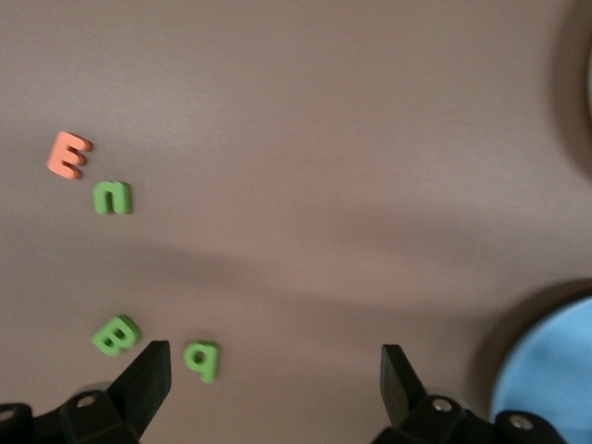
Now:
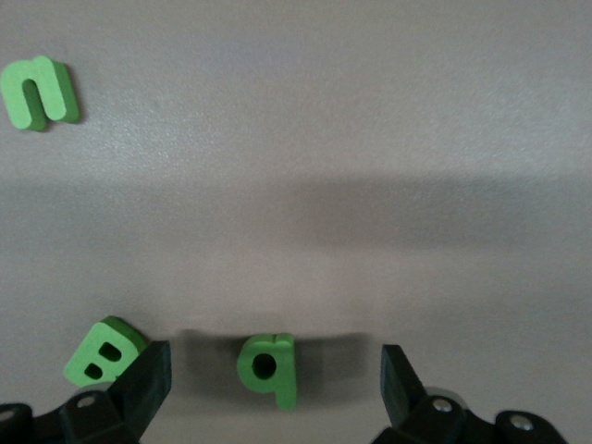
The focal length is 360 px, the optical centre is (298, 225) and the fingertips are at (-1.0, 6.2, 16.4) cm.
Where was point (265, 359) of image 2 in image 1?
[200, 354]
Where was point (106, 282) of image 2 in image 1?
[124, 295]
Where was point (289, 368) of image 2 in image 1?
[211, 361]
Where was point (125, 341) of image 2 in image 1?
[128, 330]
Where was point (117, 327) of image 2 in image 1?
[125, 321]
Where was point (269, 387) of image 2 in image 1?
[199, 368]
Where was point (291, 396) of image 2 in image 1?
[211, 375]
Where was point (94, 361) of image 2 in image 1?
[110, 337]
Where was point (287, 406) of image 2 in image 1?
[207, 380]
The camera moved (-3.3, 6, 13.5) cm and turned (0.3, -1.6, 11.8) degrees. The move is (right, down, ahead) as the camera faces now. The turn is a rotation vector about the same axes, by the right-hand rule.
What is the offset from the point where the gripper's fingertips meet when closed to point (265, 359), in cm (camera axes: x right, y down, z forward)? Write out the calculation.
In image 1: (200, 354)
Lens distortion: small
With the camera's turn undone = (200, 354) rotated by (-0.3, 1.6, -11.8) degrees = (239, 372)
Parallax in x = 239 - 265 = -26 px
Pixels from centre = 239 - 298 = -59 px
Depth = (focal length × move right - pixels from centre × move ahead) / parallax = (360 × (-3.3) - (-59) × 13.5) / (-26) = (-1188 - (-796.5)) / (-26) = -391.5 / (-26) = 15.1 cm
Right of the camera = (x - centre x) × depth / focal length = (265 - 298) × 15.1 / 360 = -1.4 cm
Down from the camera = (y - centre y) × depth / focal length = (359 - 225) × 15.1 / 360 = 5.6 cm
Offset = (right, down, depth) - fingertips = (-1.4, 5.6, 15.1) - (-1.0, 6.2, 16.4) = (-0.4, -0.6, -1.3) cm
Would the fingertips close on that exact spot? yes
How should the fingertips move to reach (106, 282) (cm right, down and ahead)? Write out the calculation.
In image 1: (124, 295)
Lens distortion: small
With the camera's turn undone = (124, 295) rotated by (-0.3, 1.6, -11.8) degrees = (154, 329)
Parallax in x = 154 - 106 = 48 px
Pixels from centre = 154 - 298 = -144 px
Depth = (focal length × move right - pixels from centre × move ahead) / parallax = (360 × (-3.3) - (-144) × 13.5) / 48 = (-1188 - (-1944)) / 48 = 756 / 48 = 15.8 cm
Right of the camera = (x - centre x) × depth / focal length = (106 - 298) × 15.8 / 360 = -8.4 cm
Down from the camera = (y - centre y) × depth / focal length = (282 - 225) × 15.8 / 360 = 2.5 cm
Offset = (right, down, depth) - fingertips = (-8.4, 2.5, 15.8) - (-1.0, 6.2, 16.4) = (-7.4, -3.7, -0.6) cm
Would the fingertips close on that exact spot? no
